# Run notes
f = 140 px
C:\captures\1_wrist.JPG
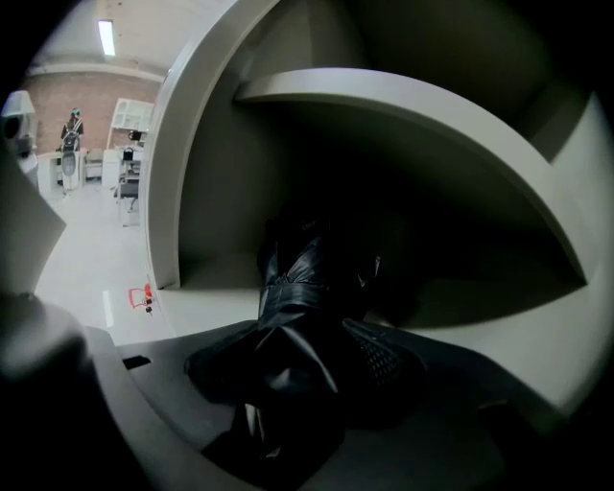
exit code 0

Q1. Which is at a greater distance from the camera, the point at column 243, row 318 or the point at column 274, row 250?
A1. point at column 243, row 318

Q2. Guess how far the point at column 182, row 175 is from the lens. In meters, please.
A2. 0.083

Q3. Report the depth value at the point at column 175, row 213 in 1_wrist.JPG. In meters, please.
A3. 0.092

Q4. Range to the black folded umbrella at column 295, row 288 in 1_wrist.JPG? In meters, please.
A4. 0.090

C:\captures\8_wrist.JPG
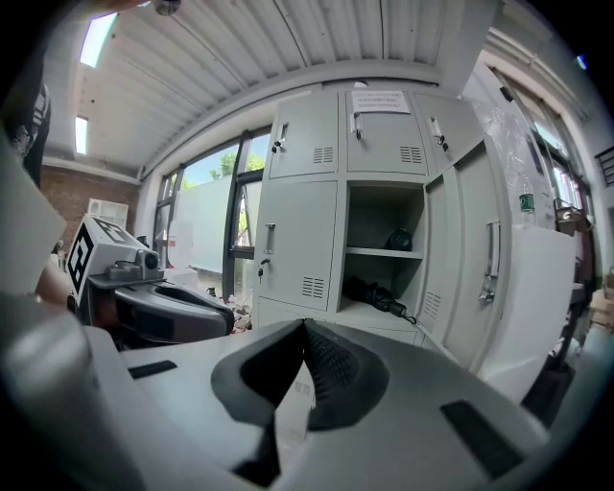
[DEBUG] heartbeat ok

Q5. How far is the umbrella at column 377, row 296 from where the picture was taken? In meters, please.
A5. 0.465

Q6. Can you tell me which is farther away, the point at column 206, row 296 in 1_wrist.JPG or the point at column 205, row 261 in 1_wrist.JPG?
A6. point at column 205, row 261 in 1_wrist.JPG

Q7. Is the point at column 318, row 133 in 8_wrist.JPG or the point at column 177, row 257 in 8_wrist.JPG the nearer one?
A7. point at column 318, row 133 in 8_wrist.JPG

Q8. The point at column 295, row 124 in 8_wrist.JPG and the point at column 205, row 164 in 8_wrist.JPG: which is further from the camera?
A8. point at column 205, row 164 in 8_wrist.JPG

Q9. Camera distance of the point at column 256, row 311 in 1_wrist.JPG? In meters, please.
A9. 0.146

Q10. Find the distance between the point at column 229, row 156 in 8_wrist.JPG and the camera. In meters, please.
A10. 1.589

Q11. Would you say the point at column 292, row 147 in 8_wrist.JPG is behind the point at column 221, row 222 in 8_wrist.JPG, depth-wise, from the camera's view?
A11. no

